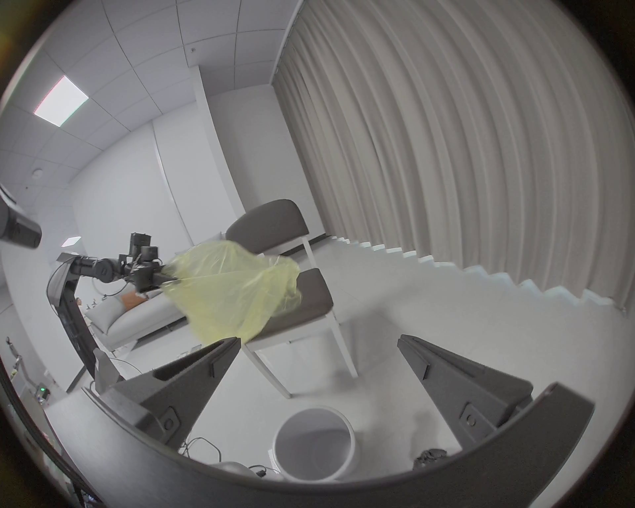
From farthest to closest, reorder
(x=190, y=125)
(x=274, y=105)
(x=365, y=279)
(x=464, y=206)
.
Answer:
(x=274, y=105), (x=190, y=125), (x=365, y=279), (x=464, y=206)

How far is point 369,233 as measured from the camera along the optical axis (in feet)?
6.048

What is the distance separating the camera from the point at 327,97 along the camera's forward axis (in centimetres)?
135.8

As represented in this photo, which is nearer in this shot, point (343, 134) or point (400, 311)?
point (400, 311)

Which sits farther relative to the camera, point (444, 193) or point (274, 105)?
point (274, 105)

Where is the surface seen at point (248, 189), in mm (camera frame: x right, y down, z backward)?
(-1039, -974, -2388)

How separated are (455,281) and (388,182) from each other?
36.08 inches

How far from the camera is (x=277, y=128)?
92.94 inches

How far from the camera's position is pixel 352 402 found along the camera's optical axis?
1.819 feet

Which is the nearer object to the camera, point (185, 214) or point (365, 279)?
point (365, 279)

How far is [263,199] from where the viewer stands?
2488 mm

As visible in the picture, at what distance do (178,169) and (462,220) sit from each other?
3326 mm

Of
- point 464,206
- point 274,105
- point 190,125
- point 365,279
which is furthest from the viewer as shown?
point 274,105

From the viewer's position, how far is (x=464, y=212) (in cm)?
84.2

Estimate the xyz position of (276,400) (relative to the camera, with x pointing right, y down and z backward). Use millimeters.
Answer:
(-195, 699, -652)

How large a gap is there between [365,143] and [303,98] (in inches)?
47.54

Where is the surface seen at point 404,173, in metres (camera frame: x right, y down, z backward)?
(0.638, -0.588, -1.095)

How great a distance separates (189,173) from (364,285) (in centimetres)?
276.2

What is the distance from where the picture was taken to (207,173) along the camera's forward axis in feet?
6.925

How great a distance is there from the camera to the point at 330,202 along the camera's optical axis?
2362 mm

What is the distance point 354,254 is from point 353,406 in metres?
1.584

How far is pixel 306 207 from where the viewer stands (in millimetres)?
2770

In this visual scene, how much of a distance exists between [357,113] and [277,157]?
159.1 centimetres
